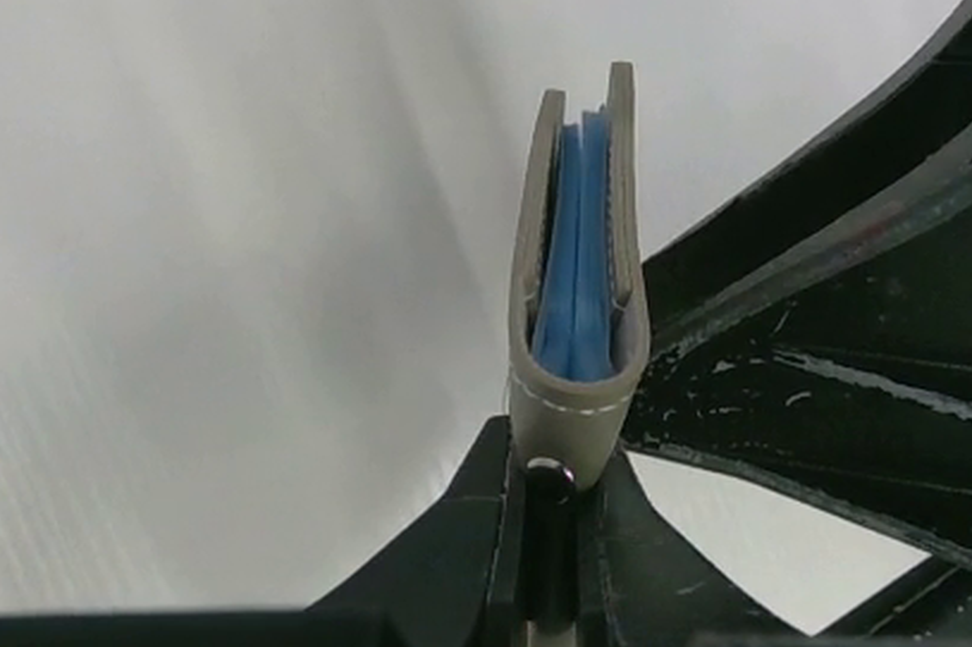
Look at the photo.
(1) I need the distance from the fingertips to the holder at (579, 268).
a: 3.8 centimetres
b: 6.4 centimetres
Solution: a
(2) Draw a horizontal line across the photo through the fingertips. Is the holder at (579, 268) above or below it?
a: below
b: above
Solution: b
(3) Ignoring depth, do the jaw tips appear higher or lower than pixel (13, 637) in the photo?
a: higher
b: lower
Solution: a
